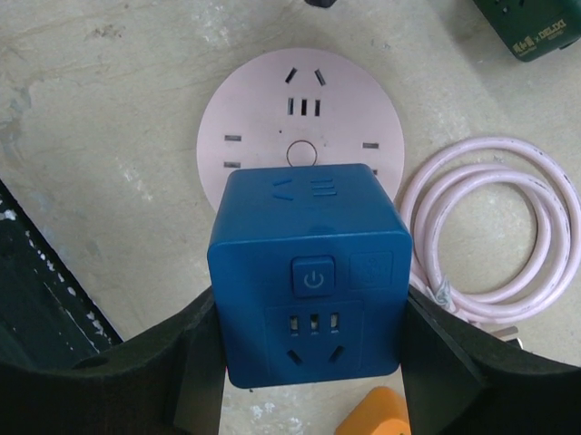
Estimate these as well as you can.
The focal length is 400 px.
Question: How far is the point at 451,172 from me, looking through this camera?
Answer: It's roughly 215 millimeters from the lens.

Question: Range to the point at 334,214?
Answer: About 119 millimeters from the camera.

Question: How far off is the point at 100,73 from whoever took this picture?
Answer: Maybe 216 millimeters.

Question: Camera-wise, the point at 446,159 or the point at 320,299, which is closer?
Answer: The point at 320,299, it seems.

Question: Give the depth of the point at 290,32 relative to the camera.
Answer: Somewhere near 212 millimeters.

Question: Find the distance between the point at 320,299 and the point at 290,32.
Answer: About 158 millimeters.

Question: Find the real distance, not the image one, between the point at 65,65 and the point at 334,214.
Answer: The distance is about 181 millimeters.

